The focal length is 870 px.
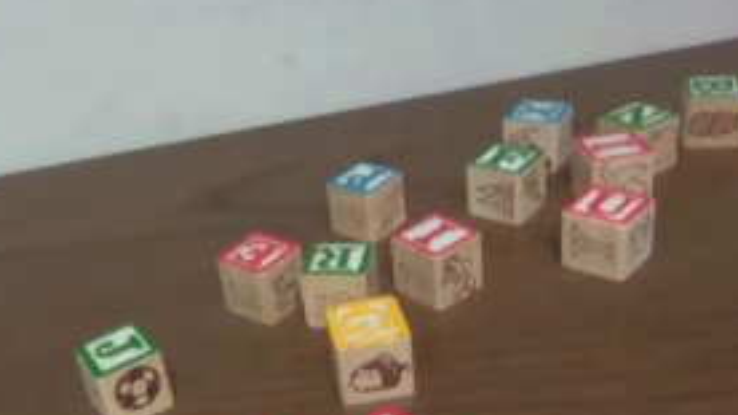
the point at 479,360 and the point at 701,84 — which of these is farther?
the point at 701,84

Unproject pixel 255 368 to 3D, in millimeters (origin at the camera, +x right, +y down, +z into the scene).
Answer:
(-51, 72, 385)

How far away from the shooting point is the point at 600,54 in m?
0.652

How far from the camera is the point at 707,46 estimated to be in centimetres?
65.5

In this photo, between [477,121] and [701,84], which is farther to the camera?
[477,121]

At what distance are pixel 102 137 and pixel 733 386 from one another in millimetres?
428

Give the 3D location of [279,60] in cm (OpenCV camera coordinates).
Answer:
(-6.4, -10.2, 60.9)

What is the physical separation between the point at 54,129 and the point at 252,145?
145mm

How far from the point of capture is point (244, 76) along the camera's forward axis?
609 mm

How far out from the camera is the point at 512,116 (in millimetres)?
514

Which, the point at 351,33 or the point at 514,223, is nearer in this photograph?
the point at 514,223

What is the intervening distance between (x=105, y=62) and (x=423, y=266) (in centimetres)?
30.1

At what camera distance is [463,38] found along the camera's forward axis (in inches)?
24.70

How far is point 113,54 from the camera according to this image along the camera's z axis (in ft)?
1.916

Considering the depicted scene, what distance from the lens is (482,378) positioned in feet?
1.217

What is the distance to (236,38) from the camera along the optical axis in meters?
0.596

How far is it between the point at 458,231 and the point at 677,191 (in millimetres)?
137

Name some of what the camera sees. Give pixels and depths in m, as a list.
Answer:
- yellow block [370, 338]: 0.351 m
